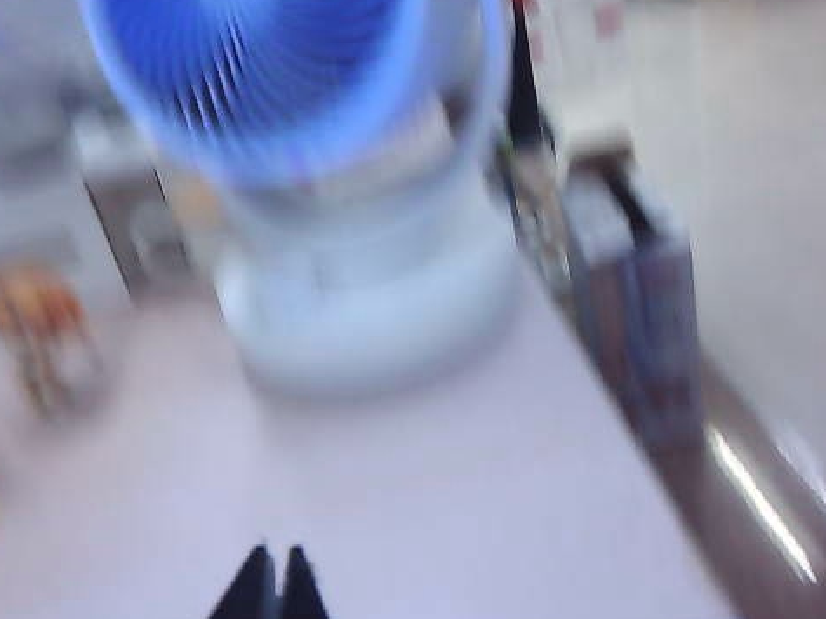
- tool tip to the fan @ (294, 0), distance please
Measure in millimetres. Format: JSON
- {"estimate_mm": 345}
